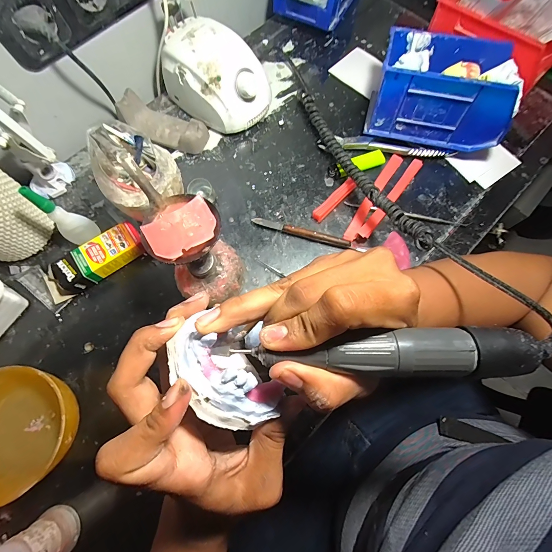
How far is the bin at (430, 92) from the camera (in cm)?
38.7
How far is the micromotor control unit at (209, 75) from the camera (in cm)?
40.9
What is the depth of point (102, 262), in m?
0.342
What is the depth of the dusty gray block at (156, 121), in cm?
41.3
